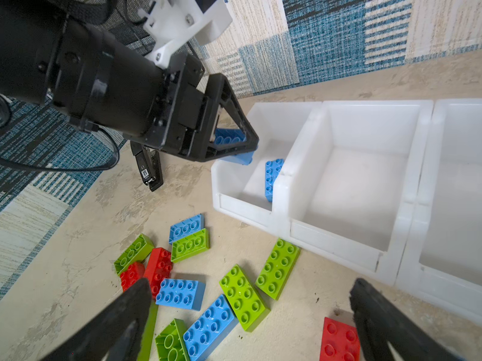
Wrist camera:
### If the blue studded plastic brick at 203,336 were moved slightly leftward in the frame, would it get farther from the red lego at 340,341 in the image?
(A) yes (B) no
A

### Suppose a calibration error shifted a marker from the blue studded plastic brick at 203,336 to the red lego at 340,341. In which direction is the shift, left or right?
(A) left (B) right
B

